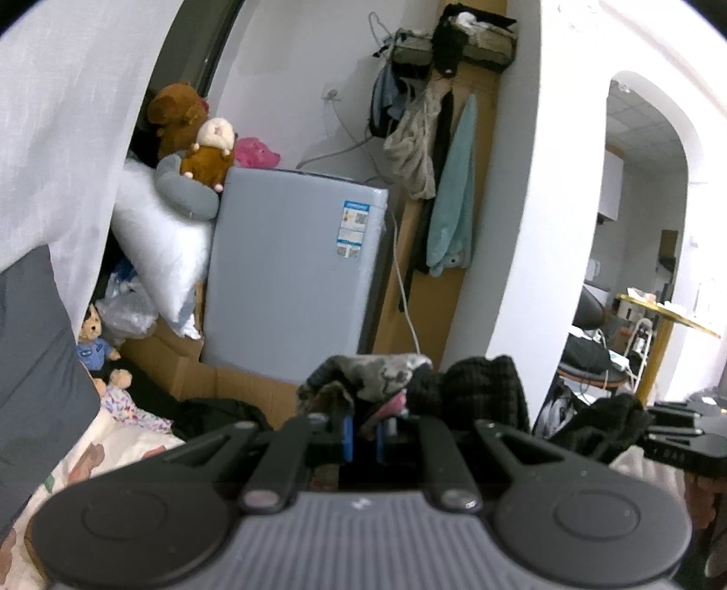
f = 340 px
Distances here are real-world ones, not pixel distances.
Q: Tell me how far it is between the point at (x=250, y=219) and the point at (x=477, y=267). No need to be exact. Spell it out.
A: Sixty-five centimetres
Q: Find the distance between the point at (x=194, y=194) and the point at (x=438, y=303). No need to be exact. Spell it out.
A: Eighty centimetres
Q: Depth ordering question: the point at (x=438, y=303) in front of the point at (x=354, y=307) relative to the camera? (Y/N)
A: N
